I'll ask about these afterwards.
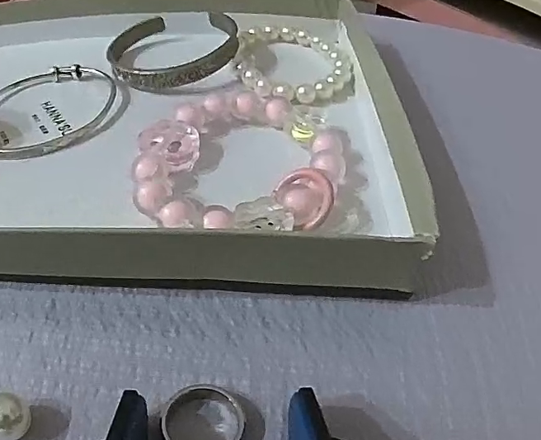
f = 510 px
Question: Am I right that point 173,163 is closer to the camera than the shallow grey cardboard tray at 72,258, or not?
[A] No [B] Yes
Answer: [A] No

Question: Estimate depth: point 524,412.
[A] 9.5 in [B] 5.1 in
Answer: [B] 5.1 in

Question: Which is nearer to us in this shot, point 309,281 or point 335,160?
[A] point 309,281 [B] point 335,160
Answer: [A] point 309,281

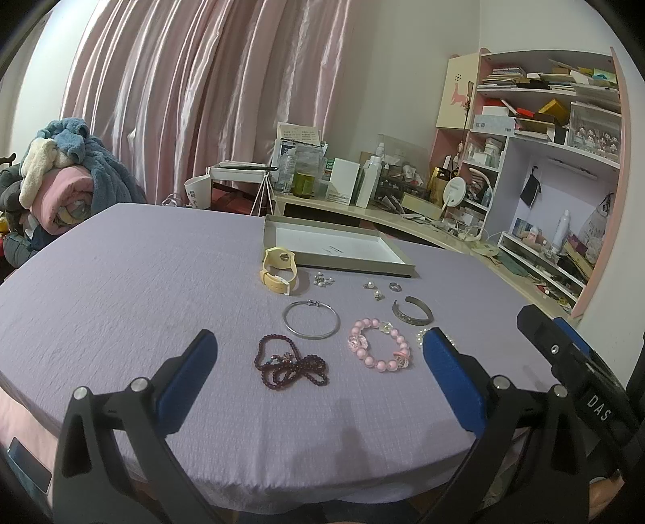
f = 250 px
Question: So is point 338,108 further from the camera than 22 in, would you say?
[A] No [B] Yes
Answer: [B] Yes

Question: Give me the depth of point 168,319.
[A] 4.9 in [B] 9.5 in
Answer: [B] 9.5 in

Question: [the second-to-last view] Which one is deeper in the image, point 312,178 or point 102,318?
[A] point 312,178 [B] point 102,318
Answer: [A] point 312,178

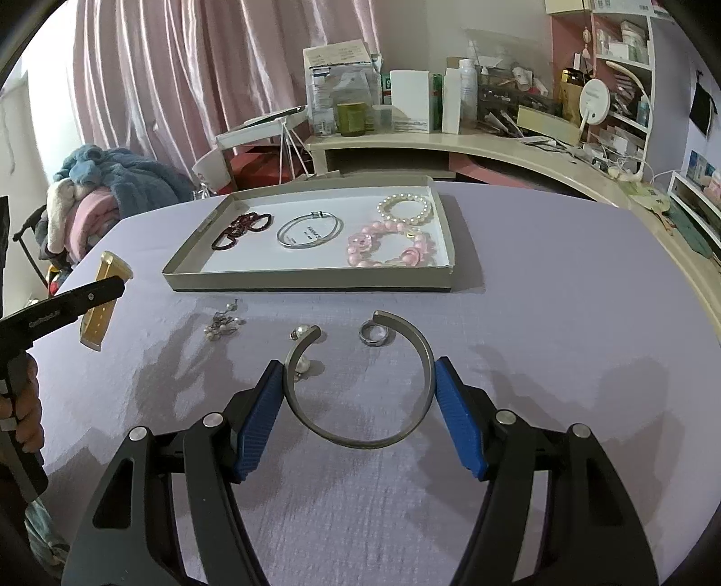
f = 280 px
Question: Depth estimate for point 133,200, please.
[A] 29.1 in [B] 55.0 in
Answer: [A] 29.1 in

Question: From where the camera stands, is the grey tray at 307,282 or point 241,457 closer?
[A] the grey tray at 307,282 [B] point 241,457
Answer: [B] point 241,457

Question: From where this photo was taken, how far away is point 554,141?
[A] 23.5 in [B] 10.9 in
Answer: [A] 23.5 in

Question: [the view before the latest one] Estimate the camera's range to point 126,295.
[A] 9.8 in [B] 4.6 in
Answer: [A] 9.8 in

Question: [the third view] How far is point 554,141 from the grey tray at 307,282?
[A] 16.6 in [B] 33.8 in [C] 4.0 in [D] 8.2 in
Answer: [B] 33.8 in

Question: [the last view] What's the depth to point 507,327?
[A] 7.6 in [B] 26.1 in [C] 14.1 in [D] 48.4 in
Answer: [A] 7.6 in

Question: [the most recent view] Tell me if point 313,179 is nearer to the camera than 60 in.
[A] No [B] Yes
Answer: [B] Yes

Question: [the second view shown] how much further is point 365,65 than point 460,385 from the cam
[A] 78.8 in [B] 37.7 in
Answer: [B] 37.7 in

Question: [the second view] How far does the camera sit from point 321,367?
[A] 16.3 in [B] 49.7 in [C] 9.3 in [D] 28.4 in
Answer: [C] 9.3 in

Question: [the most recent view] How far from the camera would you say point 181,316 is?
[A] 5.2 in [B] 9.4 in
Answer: [B] 9.4 in

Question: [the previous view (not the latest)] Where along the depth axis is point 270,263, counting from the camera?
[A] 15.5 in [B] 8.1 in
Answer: [A] 15.5 in

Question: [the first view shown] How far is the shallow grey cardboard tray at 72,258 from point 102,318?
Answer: 0.8 in.

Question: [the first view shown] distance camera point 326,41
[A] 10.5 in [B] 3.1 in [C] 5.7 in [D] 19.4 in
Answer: [A] 10.5 in

